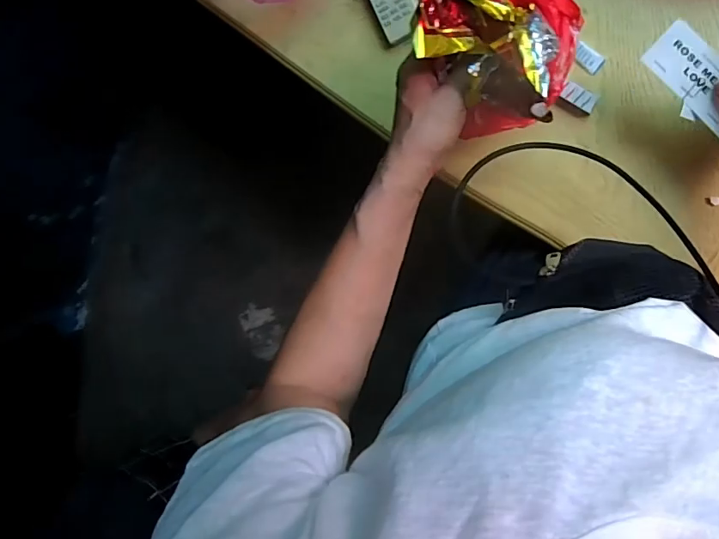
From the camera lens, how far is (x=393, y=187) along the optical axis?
37.8 cm

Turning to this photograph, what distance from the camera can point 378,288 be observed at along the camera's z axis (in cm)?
40.3

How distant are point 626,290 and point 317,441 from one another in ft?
0.804

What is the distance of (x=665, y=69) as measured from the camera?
358 mm

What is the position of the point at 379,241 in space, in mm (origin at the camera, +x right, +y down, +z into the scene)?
(15, -20, 390)

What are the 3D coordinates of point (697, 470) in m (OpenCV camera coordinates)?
(0.138, 0.092, 0.182)

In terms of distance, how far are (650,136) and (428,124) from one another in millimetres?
250

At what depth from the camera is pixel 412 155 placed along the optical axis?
37.2cm

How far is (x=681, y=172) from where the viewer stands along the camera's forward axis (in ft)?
1.458

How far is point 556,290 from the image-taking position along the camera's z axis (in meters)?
0.369

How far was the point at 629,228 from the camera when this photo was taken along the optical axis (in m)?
0.481

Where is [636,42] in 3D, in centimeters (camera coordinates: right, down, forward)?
(26.1, -22.4, 42.9)

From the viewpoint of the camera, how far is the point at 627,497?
0.575ft

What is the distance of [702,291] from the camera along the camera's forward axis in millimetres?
323
